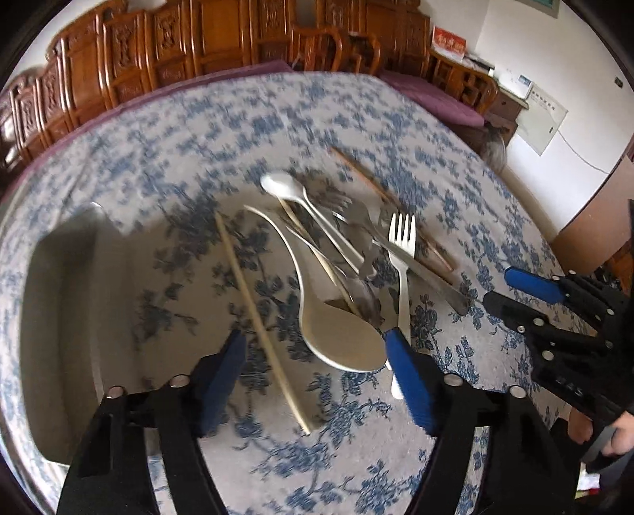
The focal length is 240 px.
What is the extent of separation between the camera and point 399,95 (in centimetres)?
44.8

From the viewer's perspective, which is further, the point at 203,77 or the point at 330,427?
the point at 203,77

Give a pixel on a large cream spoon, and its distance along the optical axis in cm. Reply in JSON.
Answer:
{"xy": [340, 336], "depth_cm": 14.5}

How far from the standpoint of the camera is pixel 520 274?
0.486ft

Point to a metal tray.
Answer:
(59, 301)

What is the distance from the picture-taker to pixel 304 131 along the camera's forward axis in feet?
0.981

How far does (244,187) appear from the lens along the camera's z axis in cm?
23.4

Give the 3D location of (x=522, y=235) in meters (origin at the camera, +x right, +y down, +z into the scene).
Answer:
(0.294, -0.049, 0.253)

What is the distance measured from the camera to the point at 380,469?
0.122 m

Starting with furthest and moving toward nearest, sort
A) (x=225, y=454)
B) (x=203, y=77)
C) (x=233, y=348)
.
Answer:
(x=203, y=77), (x=225, y=454), (x=233, y=348)

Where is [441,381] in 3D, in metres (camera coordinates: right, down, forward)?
(0.046, 0.041, 0.074)

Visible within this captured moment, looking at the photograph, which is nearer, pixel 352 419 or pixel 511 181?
pixel 352 419

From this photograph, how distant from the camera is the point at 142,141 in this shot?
281 mm

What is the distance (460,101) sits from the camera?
888 millimetres

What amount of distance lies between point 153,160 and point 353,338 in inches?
13.01

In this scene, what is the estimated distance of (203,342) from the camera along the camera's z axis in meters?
0.157

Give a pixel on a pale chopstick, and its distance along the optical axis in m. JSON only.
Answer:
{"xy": [256, 319], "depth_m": 0.168}

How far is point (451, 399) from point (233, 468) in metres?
0.143

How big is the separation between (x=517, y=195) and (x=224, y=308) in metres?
1.860

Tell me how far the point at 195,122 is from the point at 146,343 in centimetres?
34.0
